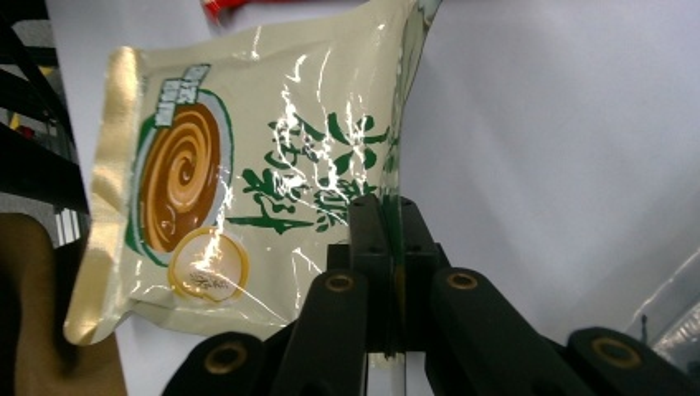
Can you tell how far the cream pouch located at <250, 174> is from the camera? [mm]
132 mm
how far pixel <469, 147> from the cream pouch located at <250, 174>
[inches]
3.1 in
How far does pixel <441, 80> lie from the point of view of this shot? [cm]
13.0 cm
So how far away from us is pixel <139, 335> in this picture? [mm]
151 mm
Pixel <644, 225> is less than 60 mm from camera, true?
no
